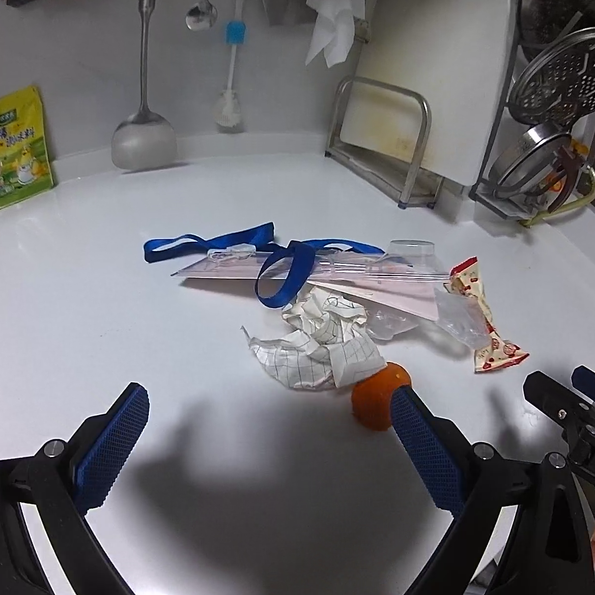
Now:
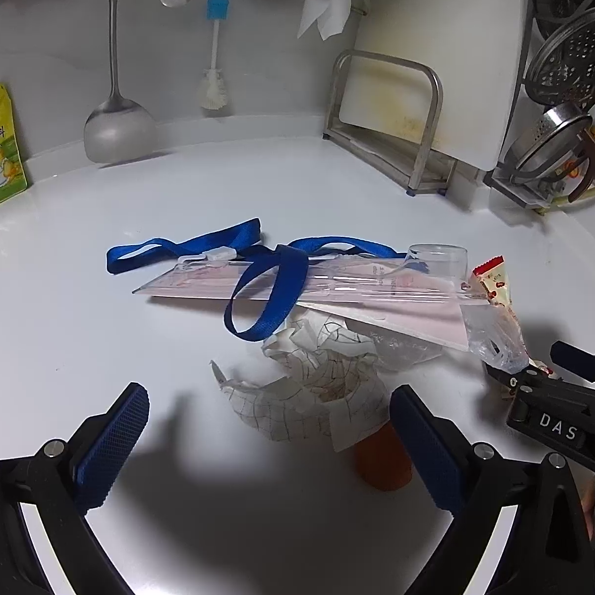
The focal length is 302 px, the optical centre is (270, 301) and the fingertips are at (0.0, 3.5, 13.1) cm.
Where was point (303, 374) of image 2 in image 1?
[311, 329]
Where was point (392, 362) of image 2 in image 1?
[379, 331]
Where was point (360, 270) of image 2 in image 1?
[355, 261]
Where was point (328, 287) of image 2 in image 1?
[330, 270]
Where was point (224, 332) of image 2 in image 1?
[247, 310]
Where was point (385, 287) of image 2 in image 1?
[373, 272]
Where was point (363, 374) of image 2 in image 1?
[357, 332]
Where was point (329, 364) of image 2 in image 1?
[331, 324]
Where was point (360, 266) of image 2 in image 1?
[355, 258]
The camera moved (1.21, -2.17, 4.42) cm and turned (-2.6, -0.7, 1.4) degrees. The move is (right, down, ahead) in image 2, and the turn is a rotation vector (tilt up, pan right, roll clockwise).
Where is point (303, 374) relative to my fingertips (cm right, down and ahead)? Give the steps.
In image 1: (311, 329)
Lens distortion: small
With the camera's turn undone = (311, 329) rotated by (2.6, 0.7, -1.4) degrees = (315, 314)
Shift in y = 314 − 374 = -60 px
Pixels from centre = 314 − 301 = 13 px
Depth = (focal length × move down − pixels from centre × move ahead) ÷ shift = (302 × (-2.17) − 13 × 4.42) ÷ (-60) = (-655.34 − 57.46) ÷ (-60) = -712.8 ÷ (-60) = 11.9 cm
Right of the camera = (x − centre x) × depth ÷ focal length = (303 − 270) × 11.9 ÷ 302 = 1.3 cm
Down from the camera = (y − centre y) × depth ÷ focal length = (374 − 301) × 11.9 ÷ 302 = 2.9 cm
From the fingertips = (right, down, depth) − fingertips = (1.3, 2.9, 11.9) − (0.0, 3.5, 13.1) = (1.3, -0.6, -1.2) cm
Between the fingers? yes
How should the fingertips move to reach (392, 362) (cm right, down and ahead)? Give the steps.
In image 1: (379, 331)
Lens distortion: too large to triangulate
Depth by eye ≈ 15.2 cm
Right of the camera ≈ 6.7 cm
Down from the camera ≈ 3.3 cm
From the fingertips = (right, down, depth) − fingertips = (6.7, 3.3, 15.2) − (0.0, 3.5, 13.1) = (6.7, -0.2, 2.1) cm
Between the fingers? no
